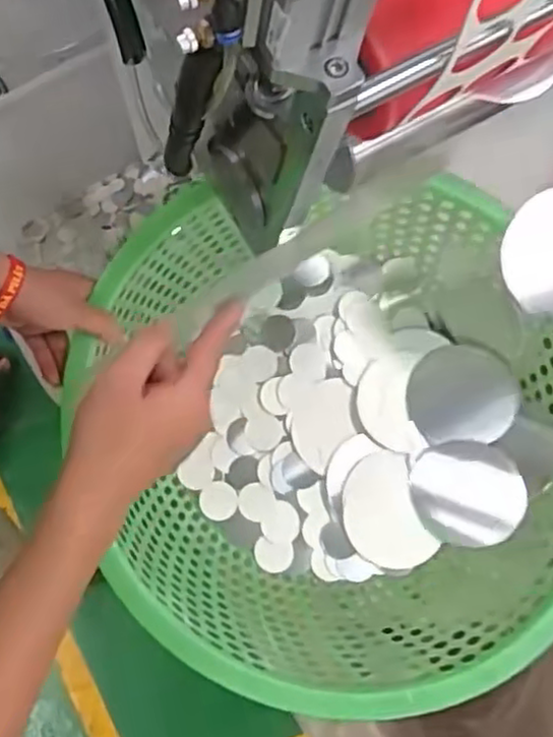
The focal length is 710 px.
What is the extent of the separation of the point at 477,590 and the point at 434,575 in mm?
45

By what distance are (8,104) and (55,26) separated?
25.5 cm

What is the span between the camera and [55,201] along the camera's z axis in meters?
1.331

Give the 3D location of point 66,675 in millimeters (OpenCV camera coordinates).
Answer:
(-392, 563, 1299)

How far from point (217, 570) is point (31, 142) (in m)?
0.862

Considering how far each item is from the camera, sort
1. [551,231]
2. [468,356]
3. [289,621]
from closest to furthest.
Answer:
[551,231], [289,621], [468,356]

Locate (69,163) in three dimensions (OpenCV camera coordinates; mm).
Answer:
(-393, -391, 1272)

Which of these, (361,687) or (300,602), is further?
(300,602)

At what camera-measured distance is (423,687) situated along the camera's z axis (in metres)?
0.537

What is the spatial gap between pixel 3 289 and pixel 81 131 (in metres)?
0.797

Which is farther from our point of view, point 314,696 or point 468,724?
point 468,724

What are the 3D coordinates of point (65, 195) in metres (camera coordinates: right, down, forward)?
(-0.420, -0.344, 1.334)

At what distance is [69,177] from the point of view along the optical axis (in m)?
1.305

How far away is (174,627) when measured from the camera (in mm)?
529

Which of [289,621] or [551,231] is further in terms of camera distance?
[289,621]

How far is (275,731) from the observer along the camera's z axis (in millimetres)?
1302

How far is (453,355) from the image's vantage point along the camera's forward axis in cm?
81.0

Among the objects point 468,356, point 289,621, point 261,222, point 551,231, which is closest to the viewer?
point 261,222

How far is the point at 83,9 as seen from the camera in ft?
3.754

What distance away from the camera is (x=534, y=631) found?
1.809ft

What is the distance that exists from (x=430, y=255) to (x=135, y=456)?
0.392 metres

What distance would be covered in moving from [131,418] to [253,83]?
200 millimetres

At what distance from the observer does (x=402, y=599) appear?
0.651 m
